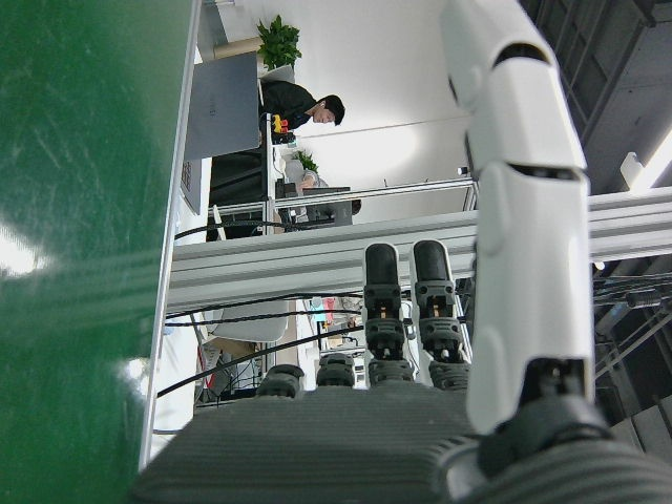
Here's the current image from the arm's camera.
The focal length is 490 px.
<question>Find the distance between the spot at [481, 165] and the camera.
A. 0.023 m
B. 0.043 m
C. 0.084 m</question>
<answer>C. 0.084 m</answer>
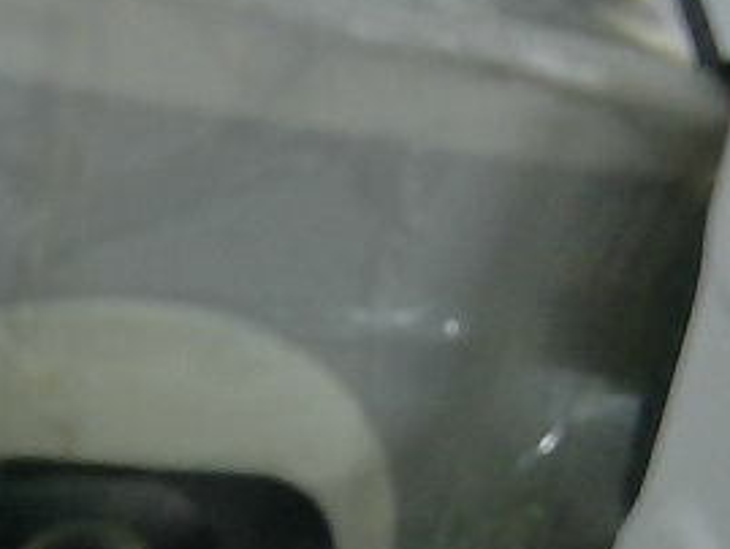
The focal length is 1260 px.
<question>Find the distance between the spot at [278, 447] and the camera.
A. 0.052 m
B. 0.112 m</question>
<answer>B. 0.112 m</answer>
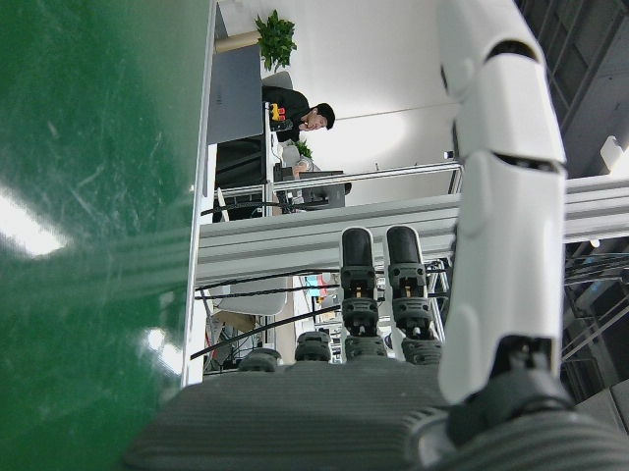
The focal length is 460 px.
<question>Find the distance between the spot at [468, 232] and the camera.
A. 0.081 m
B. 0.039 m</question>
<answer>A. 0.081 m</answer>
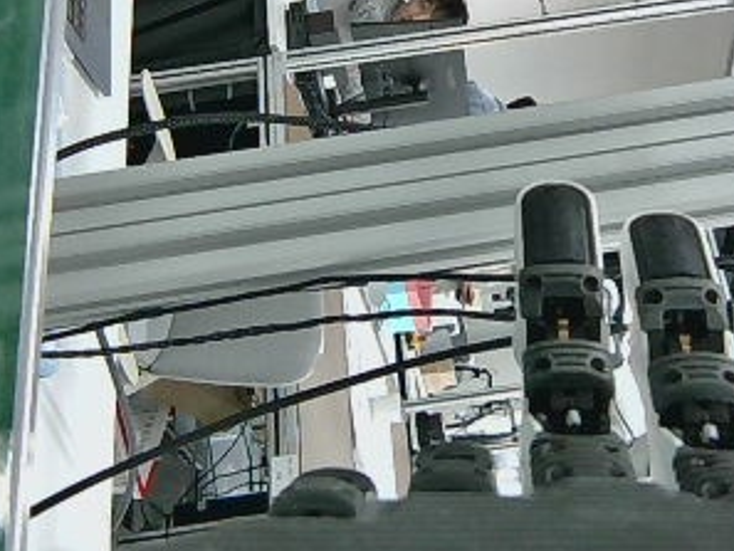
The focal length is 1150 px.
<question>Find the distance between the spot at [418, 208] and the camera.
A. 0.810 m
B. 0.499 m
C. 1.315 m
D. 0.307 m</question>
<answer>B. 0.499 m</answer>
